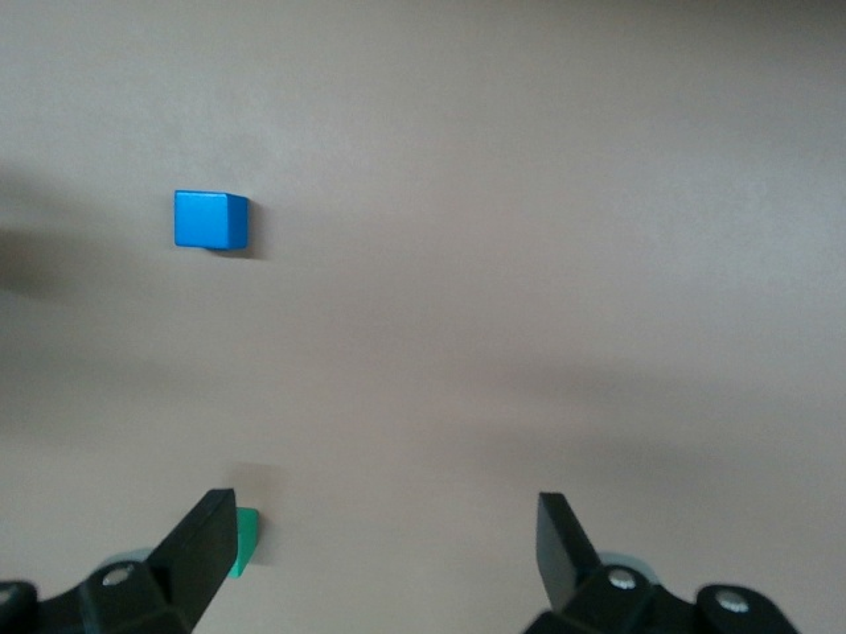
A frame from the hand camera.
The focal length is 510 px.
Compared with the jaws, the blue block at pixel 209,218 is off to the left.
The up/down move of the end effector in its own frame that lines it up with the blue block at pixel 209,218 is 115 mm up.
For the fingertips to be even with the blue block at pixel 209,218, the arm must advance 315 mm.
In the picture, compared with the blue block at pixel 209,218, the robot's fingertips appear lower.
